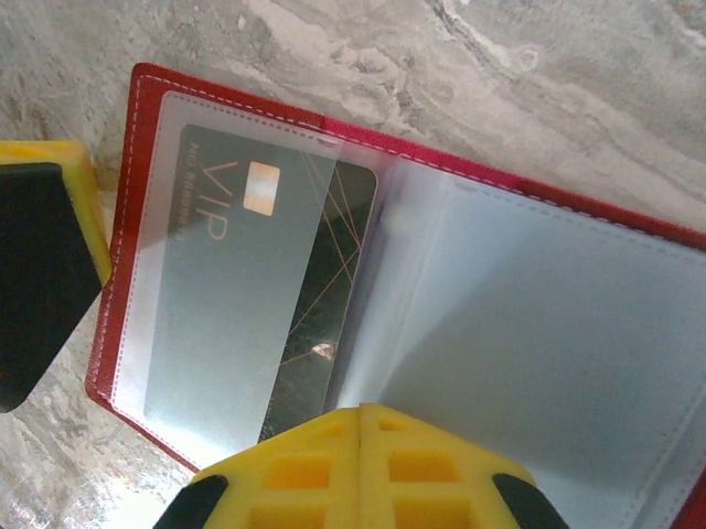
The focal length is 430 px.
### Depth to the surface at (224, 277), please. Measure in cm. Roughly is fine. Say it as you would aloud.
eleven centimetres

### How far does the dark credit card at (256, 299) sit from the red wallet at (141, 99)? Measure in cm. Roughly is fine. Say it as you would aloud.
six centimetres

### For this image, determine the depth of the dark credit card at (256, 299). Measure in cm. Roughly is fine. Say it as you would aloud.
eleven centimetres

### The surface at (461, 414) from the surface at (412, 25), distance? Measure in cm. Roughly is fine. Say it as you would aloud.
eight centimetres

